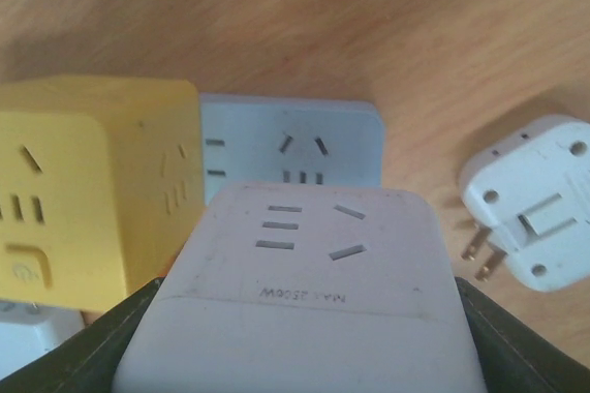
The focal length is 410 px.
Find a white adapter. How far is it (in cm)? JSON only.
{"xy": [306, 295], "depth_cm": 7.1}
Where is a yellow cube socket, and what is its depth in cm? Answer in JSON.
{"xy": [91, 158], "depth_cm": 10.0}
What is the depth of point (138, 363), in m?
0.060
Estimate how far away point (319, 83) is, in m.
0.173
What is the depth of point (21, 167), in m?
0.104
